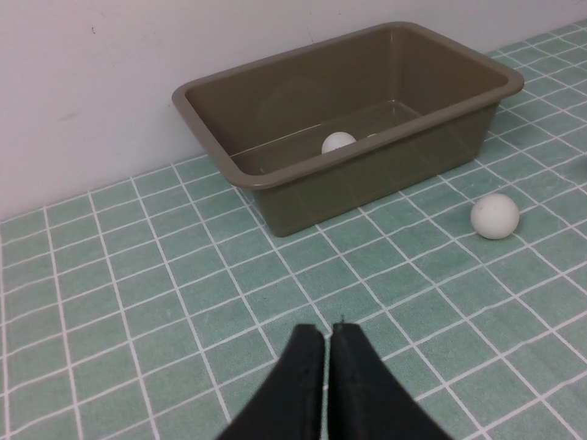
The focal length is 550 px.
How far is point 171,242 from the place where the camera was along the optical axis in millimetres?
550

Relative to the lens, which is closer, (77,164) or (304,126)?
(77,164)

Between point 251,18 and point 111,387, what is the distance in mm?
412

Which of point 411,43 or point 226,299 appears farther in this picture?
point 411,43

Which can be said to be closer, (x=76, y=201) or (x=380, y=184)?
(x=380, y=184)

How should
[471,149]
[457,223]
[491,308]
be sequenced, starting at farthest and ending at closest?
[471,149] > [457,223] > [491,308]

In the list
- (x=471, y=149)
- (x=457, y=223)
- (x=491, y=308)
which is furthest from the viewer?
(x=471, y=149)

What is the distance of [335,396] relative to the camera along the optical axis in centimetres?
10.1

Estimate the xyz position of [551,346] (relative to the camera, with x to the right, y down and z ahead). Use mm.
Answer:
(189, 93, 399)

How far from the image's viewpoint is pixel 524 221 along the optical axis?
50.5cm

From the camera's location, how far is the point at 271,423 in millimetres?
77

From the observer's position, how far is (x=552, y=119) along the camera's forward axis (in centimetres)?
63.3

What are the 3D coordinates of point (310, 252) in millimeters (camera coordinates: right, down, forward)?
(16, 30, 512)

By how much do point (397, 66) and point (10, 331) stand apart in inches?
20.09

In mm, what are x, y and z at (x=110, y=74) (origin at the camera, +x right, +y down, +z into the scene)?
(-190, -152, 589)

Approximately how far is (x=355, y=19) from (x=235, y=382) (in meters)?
0.466

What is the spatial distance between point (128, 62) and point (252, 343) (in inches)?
13.17

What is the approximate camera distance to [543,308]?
1.398ft

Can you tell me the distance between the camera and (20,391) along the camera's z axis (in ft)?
1.427

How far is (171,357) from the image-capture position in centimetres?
44.0

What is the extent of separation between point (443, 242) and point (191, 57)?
1.110ft

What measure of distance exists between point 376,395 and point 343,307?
374mm

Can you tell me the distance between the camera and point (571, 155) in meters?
0.574
